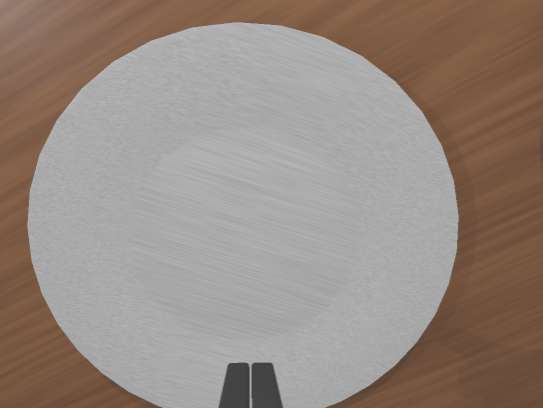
What's the camera's distance to the plate at (243, 218)? Answer in cm. Reply in plain English.
Answer:
The camera is separated from the plate at (243, 218) by 25.3 centimeters.
What's the camera's distance to point (345, 166)? Answer in cm. Reply in plain English.
Answer:
The camera is separated from point (345, 166) by 24.4 centimeters.
What's the camera's distance to point (39, 185)? Answer in cm. Reply in plain English.
Answer:
The camera is separated from point (39, 185) by 22.0 centimeters.
What's the camera's distance to point (170, 220)? Answer in cm. Reply in plain English.
Answer:
The camera is separated from point (170, 220) by 25.1 centimeters.
What's the camera's distance to point (411, 396)? Answer in cm. Reply in plain English.
Answer:
The camera is separated from point (411, 396) by 30.8 centimeters.
What's the camera's distance to point (134, 334)? Answer in cm. Reply in plain English.
Answer:
The camera is separated from point (134, 334) by 26.6 centimeters.
Depth reading at point (256, 141)? Answer in cm. Reply in plain English.
Answer:
Point (256, 141) lies at roughly 23.8 centimeters from the camera.
